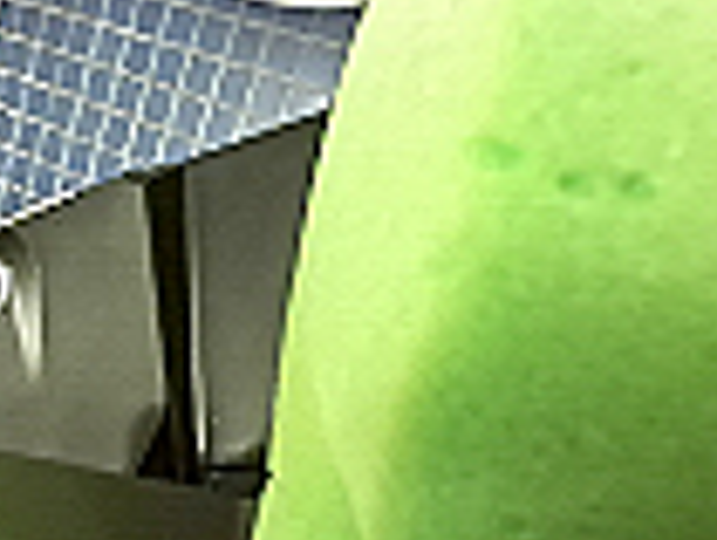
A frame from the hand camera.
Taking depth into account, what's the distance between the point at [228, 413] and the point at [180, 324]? 3.1 in
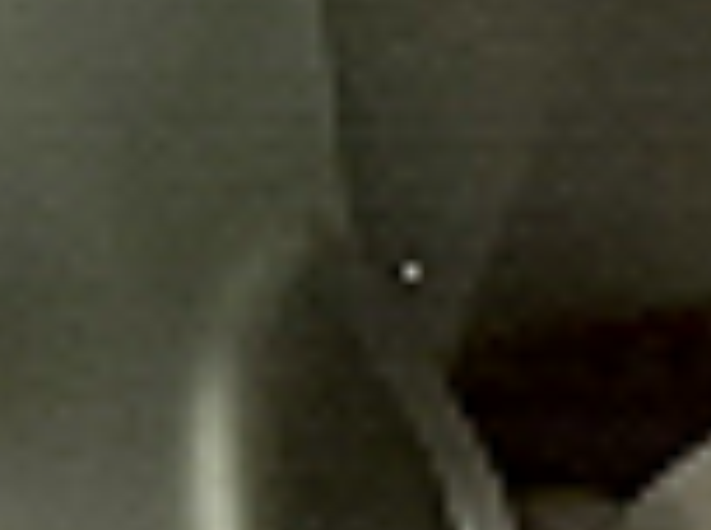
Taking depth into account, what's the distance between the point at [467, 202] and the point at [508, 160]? 0.6 in
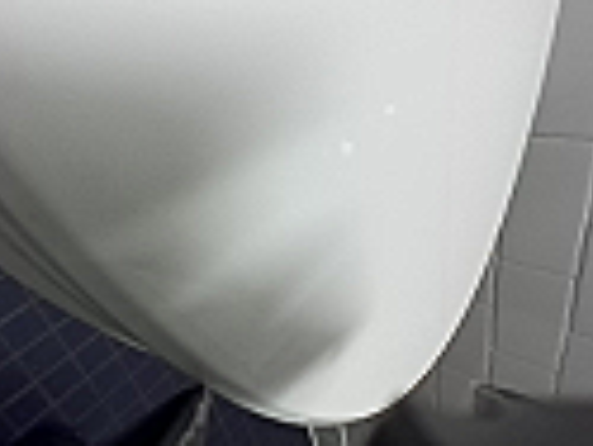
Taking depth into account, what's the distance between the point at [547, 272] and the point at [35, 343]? 24.7 in
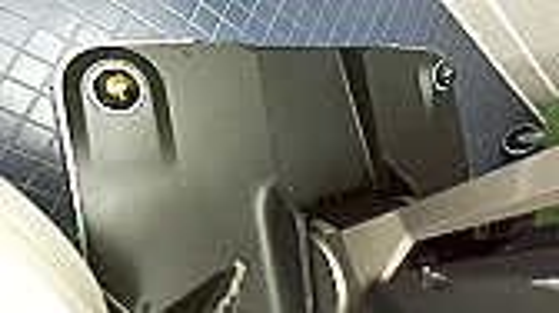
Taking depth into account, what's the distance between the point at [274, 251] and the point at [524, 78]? 58.2 in
